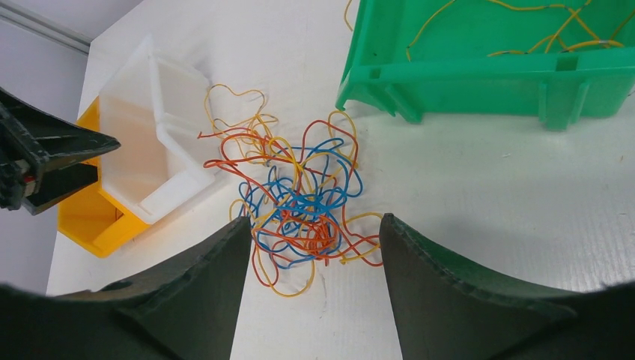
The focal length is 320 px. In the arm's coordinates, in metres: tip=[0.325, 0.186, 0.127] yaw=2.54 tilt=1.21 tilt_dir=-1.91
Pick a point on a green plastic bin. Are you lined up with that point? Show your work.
Green plastic bin: pixel (558, 85)
Going straight down, the gripper lands at: (404, 237)
Error right in the picture ≈ 0.101 m
Error up in the picture ≈ 0.060 m
Picture right, in the arm's axes = (cos(yaw), sin(yaw)) = (cos(2.54), sin(2.54)) = (-0.824, 0.566)
Picture up, in the arm's axes = (-sin(yaw), cos(yaw)) = (-0.566, -0.824)
Move = error right * picture right + error up * picture up = 0.101 * (-0.824, 0.566) + 0.060 * (-0.566, -0.824) = (-0.117, 0.008) m
Target = tip + move = (0.325, 0.186) + (-0.117, 0.008) = (0.208, 0.194) m
Distance to move = sqrt((-0.117)^2 + 0.008^2) = 0.117 m
Lined up (within 0.02 m)? 0.117 >= 0.02, so no
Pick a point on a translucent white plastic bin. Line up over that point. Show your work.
Translucent white plastic bin: pixel (141, 112)
Going straight down, the gripper lands at: (404, 237)
Error right in the picture ≈ -0.344 m
Error up in the picture ≈ 0.183 m
Picture right, in the arm's axes = (cos(yaw), sin(yaw)) = (cos(2.54), sin(2.54)) = (-0.824, 0.566)
Picture up, in the arm's axes = (-sin(yaw), cos(yaw)) = (-0.566, -0.824)
Move = error right * picture right + error up * picture up = -0.344 * (-0.824, 0.566) + 0.183 * (-0.566, -0.824) = (0.180, -0.345) m
Target = tip + move = (0.325, 0.186) + (0.180, -0.345) = (0.505, -0.159) m
Distance to move = sqrt(0.180^2 + (-0.345)^2) = 0.389 m
Lined up before the move (within 0.02 m)? 0.389 >= 0.02, so no
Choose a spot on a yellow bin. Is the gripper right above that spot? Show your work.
Yellow bin: pixel (98, 223)
Going straight down, the gripper lands at: (404, 237)
Error right in the picture ≈ -0.416 m
Error up in the picture ≈ 0.036 m
Picture right, in the arm's axes = (cos(yaw), sin(yaw)) = (cos(2.54), sin(2.54)) = (-0.824, 0.566)
Picture up, in the arm's axes = (-sin(yaw), cos(yaw)) = (-0.566, -0.824)
Move = error right * picture right + error up * picture up = -0.416 * (-0.824, 0.566) + 0.036 * (-0.566, -0.824) = (0.322, -0.265) m
Target = tip + move = (0.325, 0.186) + (0.322, -0.265) = (0.647, -0.079) m
Distance to move = sqrt(0.322^2 + (-0.265)^2) = 0.417 m
Lined up (within 0.02 m)? 0.417 >= 0.02, so no
